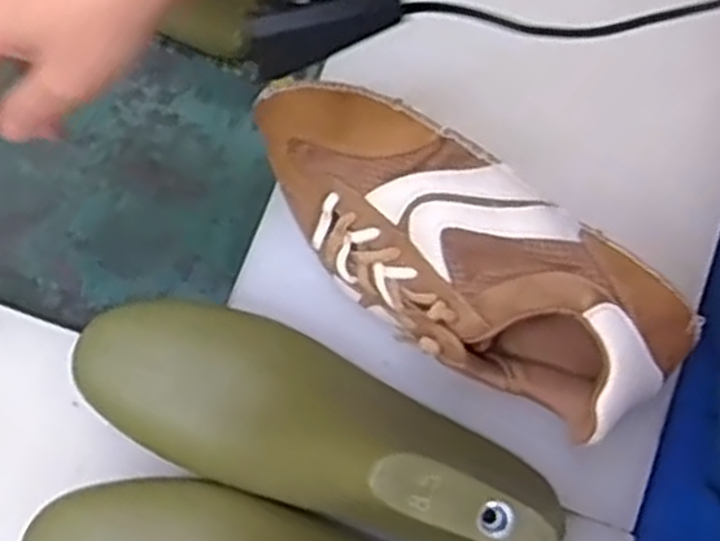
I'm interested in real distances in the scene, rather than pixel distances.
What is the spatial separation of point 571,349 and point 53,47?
0.953 ft

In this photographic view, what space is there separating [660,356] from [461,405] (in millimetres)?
109

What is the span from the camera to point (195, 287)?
57.7 cm

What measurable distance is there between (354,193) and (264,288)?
91mm

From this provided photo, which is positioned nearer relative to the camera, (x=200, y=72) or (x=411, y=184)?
(x=411, y=184)

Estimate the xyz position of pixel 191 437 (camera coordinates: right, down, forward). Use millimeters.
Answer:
(-83, 82, 472)

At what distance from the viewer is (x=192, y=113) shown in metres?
0.594

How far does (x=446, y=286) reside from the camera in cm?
45.3

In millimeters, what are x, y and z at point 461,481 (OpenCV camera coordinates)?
(44, 92, 412)

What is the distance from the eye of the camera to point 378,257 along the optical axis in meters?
0.466

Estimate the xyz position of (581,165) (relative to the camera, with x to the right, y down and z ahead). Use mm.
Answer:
(126, -59, 530)

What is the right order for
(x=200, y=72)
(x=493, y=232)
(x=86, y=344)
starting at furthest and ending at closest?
(x=200, y=72) > (x=86, y=344) > (x=493, y=232)

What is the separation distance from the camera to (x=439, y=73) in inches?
20.53

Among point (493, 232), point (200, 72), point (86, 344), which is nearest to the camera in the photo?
point (493, 232)

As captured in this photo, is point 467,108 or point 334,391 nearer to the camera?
point 334,391

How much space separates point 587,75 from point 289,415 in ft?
0.782

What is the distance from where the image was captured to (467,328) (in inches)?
17.88

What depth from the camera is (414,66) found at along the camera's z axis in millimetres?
522

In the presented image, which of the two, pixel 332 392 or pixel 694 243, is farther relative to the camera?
pixel 694 243

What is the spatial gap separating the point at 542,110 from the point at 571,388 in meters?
0.154

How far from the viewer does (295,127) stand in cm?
47.6

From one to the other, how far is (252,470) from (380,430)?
0.067 meters

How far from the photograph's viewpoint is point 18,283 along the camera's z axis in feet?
1.920
